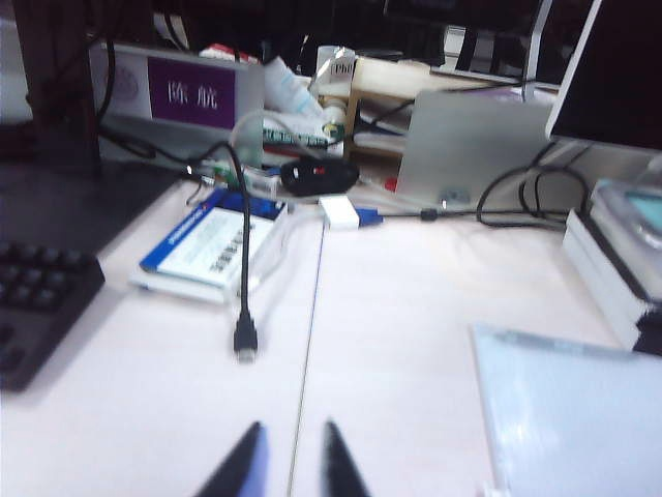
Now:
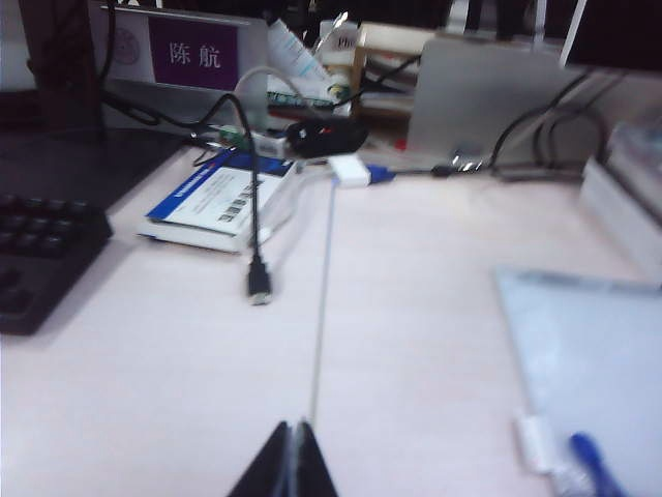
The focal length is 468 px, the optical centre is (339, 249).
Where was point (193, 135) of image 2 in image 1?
[189, 170]
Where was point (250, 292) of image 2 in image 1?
[236, 350]
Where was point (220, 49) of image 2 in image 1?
[218, 91]
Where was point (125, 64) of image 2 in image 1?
[124, 101]
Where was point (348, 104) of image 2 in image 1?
[341, 143]
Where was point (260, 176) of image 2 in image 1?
[251, 220]
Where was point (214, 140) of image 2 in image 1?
[209, 175]
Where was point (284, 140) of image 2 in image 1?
[278, 178]
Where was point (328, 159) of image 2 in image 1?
[320, 200]
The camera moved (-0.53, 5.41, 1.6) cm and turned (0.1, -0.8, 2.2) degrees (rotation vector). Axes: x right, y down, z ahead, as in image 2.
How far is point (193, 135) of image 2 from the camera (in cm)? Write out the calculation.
Same point in image 1: (189, 170)
Lens distortion: small
Without the rotation = (189, 170) rotated by (-0.1, 0.8, -2.2) degrees = (193, 177)
Disparity in y = 177 - 135 = 42 px
Pixels from centre = 177 - 249 = -72 px
Depth = (focal length · move down - pixels from centre · move ahead) / disparity = (468 · 5.41 - (-72) · 1.6) / 42 = (2531.88 - (-115.2)) / 42 = 2647.08 / 42 = 63.0 cm
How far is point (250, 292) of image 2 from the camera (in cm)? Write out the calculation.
Same point in image 1: (236, 350)
Lens distortion: small
Without the rotation = (236, 350) rotated by (-0.1, 0.8, -2.2) degrees = (247, 354)
Disparity in y = 354 - 292 = 62 px
Pixels from centre = 354 - 249 = 105 px
Depth = (focal length · move down - pixels from centre · move ahead) / disparity = (468 · 5.41 - 105 · 1.6) / 62 = (2531.88 - 168) / 62 = 2363.88 / 62 = 38.1 cm
